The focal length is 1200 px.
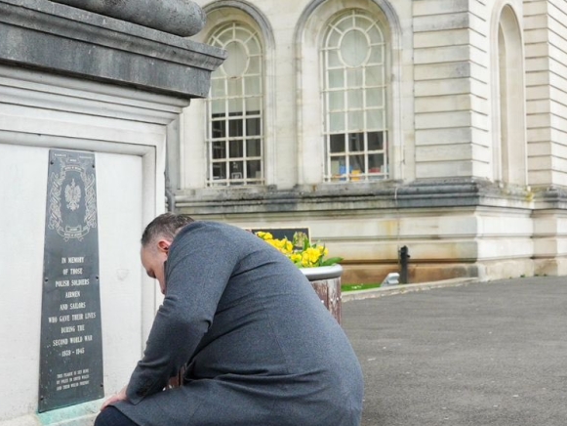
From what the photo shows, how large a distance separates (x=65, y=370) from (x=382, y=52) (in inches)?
836

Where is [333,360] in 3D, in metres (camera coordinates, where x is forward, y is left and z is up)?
(4.22, -0.18, -0.51)

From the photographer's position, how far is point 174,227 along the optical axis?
4.44m

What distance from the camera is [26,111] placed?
464 centimetres

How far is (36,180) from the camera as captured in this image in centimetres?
471

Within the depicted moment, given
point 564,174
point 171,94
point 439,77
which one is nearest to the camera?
point 171,94

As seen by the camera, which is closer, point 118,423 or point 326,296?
point 118,423

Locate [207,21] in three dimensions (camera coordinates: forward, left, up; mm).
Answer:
(28427, 1748, 4453)

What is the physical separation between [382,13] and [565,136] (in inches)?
291

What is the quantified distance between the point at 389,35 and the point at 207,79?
20.1 meters

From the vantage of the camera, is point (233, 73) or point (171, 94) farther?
point (233, 73)

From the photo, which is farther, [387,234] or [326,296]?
[387,234]

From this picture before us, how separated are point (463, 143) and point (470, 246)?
213 centimetres

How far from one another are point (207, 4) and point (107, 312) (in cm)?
2272

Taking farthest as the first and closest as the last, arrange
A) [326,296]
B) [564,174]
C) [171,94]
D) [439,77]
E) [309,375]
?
1. [564,174]
2. [439,77]
3. [326,296]
4. [171,94]
5. [309,375]

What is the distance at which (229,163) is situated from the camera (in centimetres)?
2742

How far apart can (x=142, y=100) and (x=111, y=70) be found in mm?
309

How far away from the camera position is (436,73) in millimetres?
24646

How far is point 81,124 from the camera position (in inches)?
193

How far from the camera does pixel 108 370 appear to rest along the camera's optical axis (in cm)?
510

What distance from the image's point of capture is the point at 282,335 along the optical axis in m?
4.18

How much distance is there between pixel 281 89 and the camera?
1036 inches

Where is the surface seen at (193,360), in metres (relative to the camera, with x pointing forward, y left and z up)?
(4.32, 0.31, -0.52)
